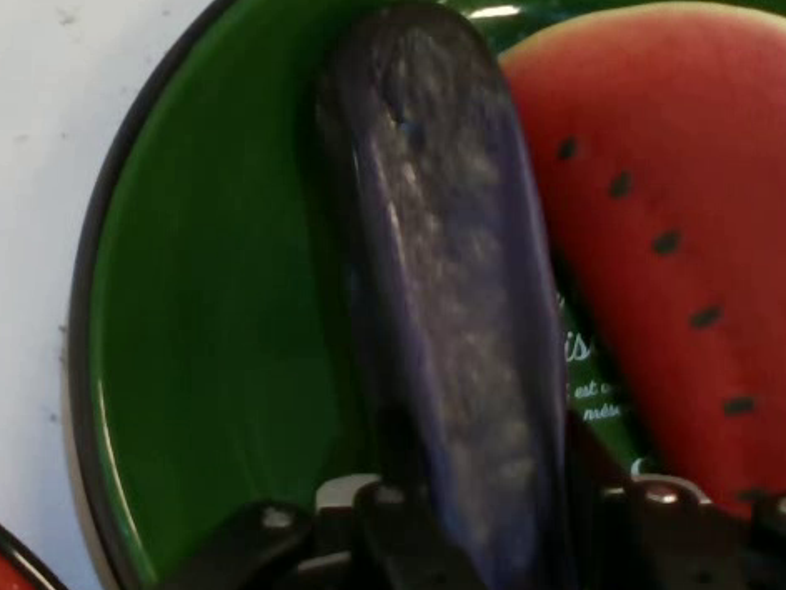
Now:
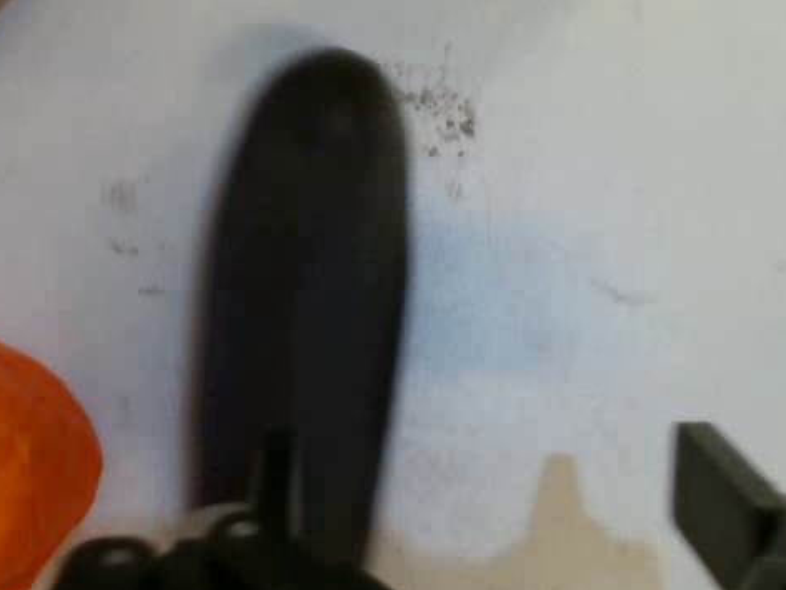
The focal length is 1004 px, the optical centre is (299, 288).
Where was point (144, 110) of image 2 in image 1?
out of view
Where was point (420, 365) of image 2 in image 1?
out of view
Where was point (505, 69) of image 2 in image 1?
out of view
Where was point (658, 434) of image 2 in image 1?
out of view
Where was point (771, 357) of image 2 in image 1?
out of view
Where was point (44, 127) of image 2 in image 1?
out of view
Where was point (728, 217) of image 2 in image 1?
out of view
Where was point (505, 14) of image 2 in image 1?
out of view
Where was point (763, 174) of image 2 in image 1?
out of view
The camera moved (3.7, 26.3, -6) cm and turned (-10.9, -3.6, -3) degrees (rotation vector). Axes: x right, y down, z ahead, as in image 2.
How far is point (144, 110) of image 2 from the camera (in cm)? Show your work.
Match in image 1: out of view, so can't triangulate
Depth ≈ 26.5 cm
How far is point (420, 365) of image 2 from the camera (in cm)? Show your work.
Match in image 1: out of view, so can't triangulate
Depth ≈ 25.4 cm
